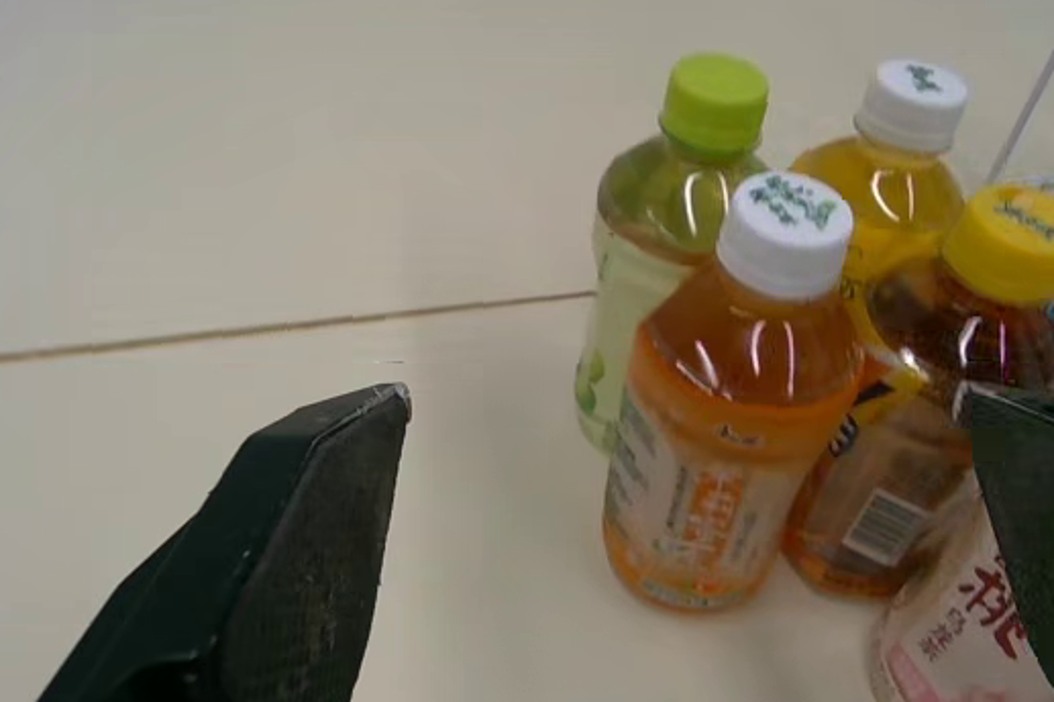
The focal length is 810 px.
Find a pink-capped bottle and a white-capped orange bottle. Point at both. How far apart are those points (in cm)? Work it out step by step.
Pink-capped bottle: pixel (981, 658), depth ≈ 21.0 cm
White-capped orange bottle: pixel (726, 433), depth ≈ 20.4 cm
Offset across the image ≈ 9.1 cm
Depth offset = 21.0 - 20.4 = 0.6 cm
Straight-line distance = √(offset across the image² + depth offset²) = √(9.1² + 0.6²) = 9.1 cm
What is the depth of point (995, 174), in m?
0.452
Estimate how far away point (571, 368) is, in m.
0.356
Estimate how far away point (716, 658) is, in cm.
27.3
